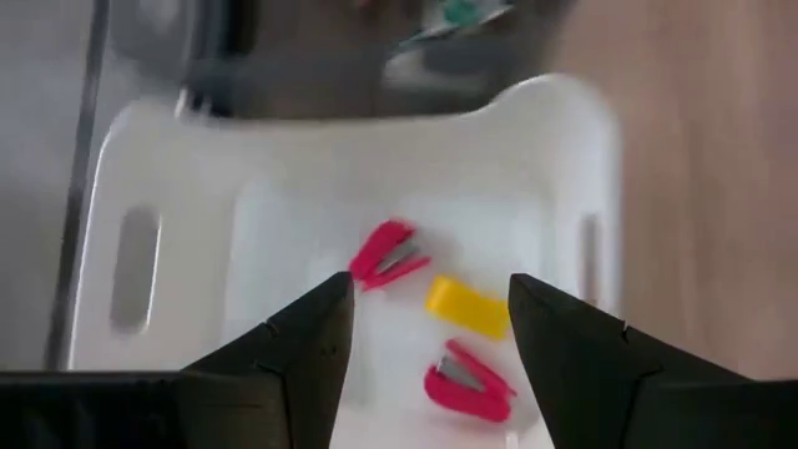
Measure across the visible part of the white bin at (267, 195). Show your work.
Physical span: about 23.1 cm
Opposite edges: (82, 261), (617, 261)
Span in pixels = 617 - 82 = 535 px
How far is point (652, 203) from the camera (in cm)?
18.0
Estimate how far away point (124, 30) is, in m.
0.170
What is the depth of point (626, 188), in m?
0.184
